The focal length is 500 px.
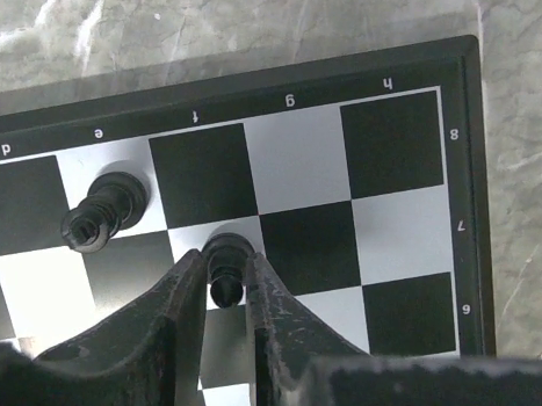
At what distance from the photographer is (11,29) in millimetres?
169

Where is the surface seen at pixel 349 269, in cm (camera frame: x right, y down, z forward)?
(2.7, 2.3, 17.7)

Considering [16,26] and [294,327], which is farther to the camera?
[16,26]

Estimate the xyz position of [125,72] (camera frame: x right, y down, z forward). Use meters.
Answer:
(-0.051, -0.046, 0.174)

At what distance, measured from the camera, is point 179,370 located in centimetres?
9.6

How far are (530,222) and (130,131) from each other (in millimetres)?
151

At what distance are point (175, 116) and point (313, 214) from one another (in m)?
0.056

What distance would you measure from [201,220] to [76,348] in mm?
96

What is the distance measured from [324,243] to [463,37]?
8.0 centimetres

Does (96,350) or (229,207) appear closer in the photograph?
(96,350)

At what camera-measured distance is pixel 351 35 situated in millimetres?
174

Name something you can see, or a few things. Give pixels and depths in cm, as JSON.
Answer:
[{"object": "black pawn", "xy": [225, 276], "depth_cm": 15.8}, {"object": "board", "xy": [388, 145], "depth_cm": 16.7}]

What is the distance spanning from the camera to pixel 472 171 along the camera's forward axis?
0.562 ft

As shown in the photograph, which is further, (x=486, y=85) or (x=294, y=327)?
(x=486, y=85)

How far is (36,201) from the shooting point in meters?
0.167

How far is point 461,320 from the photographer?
0.604 feet

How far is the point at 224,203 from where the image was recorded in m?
0.169

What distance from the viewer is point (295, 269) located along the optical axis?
0.176 metres
